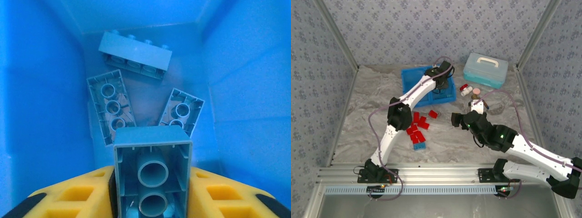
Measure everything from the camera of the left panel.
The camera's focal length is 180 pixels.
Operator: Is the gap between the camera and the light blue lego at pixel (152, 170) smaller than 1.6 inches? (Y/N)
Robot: N
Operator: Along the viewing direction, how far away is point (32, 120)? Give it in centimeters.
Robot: Looks like 8.7 centimeters.
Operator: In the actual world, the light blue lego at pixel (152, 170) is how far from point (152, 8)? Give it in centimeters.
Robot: Around 14.5 centimeters, point to point.
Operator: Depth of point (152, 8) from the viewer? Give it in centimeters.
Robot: Roughly 16.1 centimeters from the viewpoint.
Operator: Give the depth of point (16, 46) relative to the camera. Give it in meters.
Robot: The camera is 0.083 meters from point (16, 46).
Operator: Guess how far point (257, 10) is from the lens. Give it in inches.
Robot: Somewhere near 4.2 inches.
